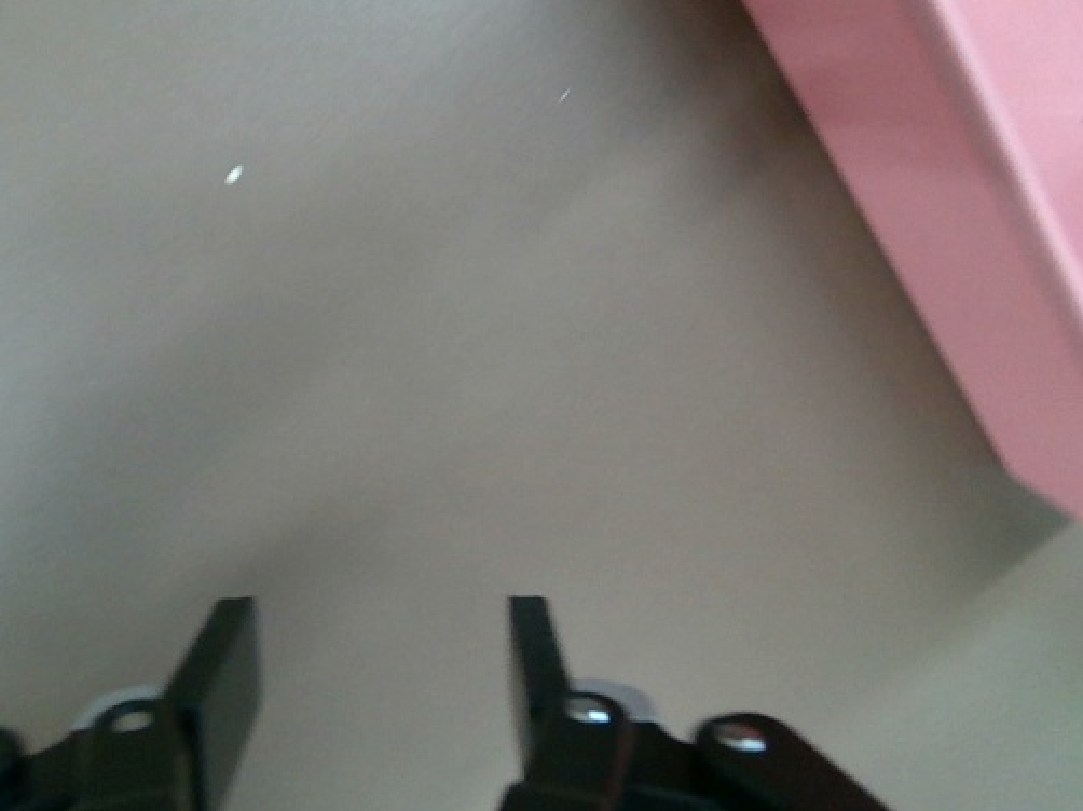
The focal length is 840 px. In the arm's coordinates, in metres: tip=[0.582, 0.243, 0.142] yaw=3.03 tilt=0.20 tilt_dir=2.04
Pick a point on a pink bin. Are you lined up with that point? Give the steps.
Pink bin: at (948, 91)
Spot straight below the gripper: (359, 399)
Gap right in the picture ≈ 0.147 m
Gap up in the picture ≈ 0.103 m
Picture right, in the arm's axes = (cos(yaw), sin(yaw)) = (cos(3.03), sin(3.03)) = (-0.994, 0.111)
Picture up, in the arm's axes = (-sin(yaw), cos(yaw)) = (-0.111, -0.994)
Move = gap right × picture right + gap up × picture up = 0.147 × (-0.994, 0.111) + 0.103 × (-0.111, -0.994) = (-0.158, -0.086) m
Goal = tip + move = (0.582, 0.243) + (-0.158, -0.086) = (0.424, 0.157) m
Distance to move = √((-0.158)² + (-0.086)²) = 0.180 m
Lined up (within 0.02 m)? 0.180 ≥ 0.02, so no
